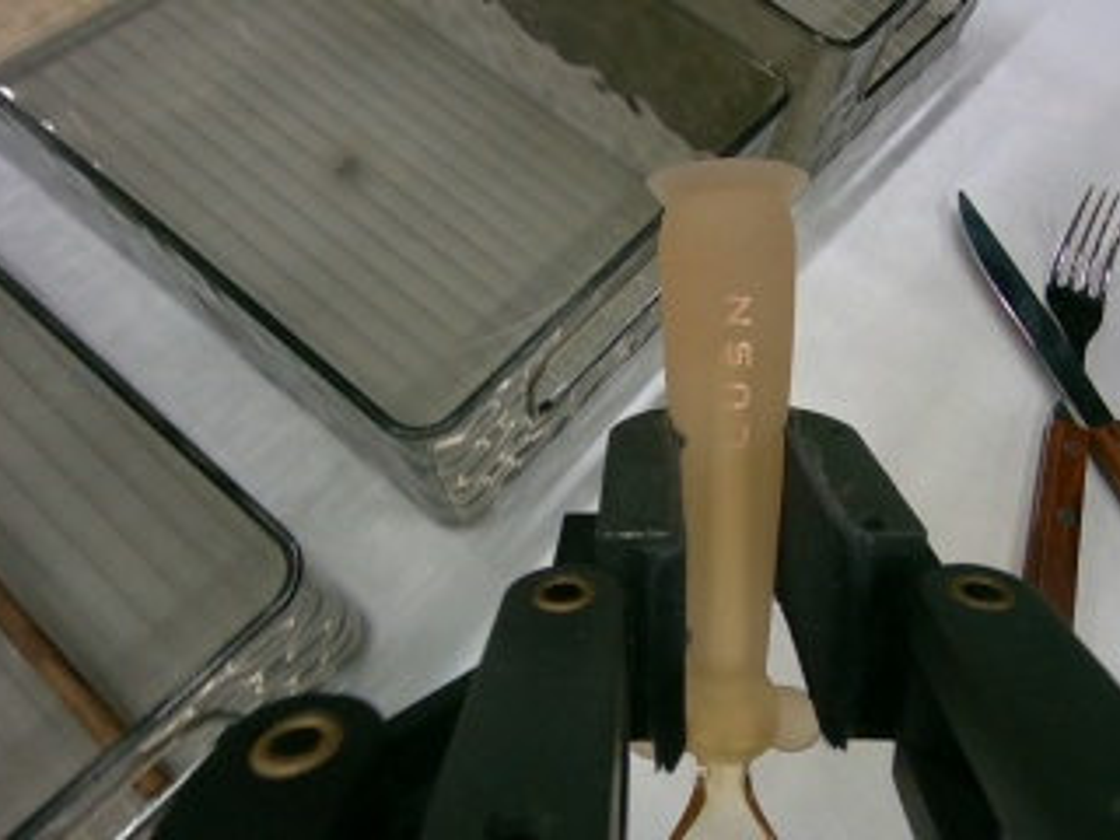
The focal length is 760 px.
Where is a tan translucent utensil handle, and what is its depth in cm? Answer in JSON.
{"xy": [729, 197], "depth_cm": 8.0}
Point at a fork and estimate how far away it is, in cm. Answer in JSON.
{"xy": [1079, 274], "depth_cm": 30.2}
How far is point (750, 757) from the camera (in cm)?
8.4
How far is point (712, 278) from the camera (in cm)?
8.0
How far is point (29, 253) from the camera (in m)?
0.252
